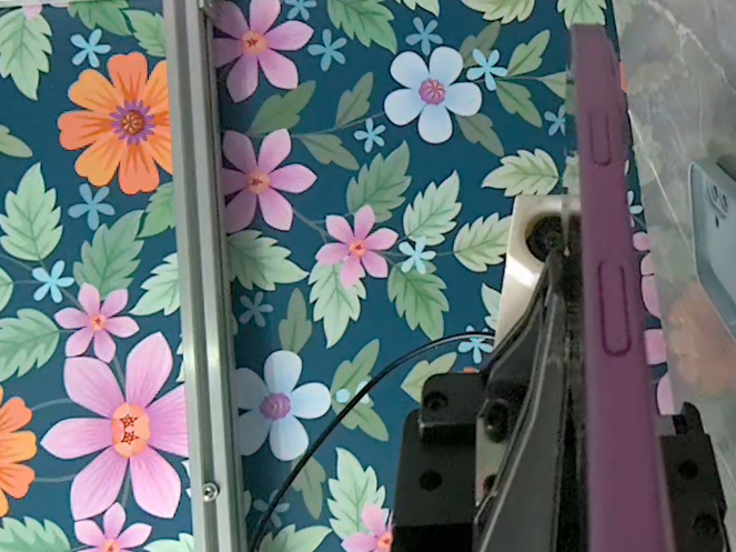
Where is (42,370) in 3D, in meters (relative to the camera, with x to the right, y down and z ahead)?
(-0.261, 0.076, 0.787)

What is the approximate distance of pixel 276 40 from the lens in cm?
78.4

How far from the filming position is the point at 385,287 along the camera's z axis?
0.741 m

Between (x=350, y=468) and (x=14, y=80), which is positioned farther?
(x=14, y=80)

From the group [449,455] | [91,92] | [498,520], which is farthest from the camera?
[91,92]

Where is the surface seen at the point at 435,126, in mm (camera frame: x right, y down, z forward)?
(71, -137, 746)

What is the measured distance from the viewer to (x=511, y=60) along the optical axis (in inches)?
29.02

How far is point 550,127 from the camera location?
0.722m

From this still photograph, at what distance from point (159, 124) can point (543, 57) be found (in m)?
0.362

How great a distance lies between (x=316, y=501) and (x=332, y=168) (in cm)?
28.8

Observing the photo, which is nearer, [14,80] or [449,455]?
[449,455]

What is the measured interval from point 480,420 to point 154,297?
0.601 meters

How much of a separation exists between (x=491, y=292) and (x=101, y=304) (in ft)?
1.127

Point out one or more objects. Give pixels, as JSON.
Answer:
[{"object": "purple case", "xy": [616, 418]}]

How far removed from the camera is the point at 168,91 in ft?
2.599

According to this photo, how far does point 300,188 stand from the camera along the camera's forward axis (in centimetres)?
76.6

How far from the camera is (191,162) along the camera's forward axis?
2.443ft

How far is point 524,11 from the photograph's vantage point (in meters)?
0.740
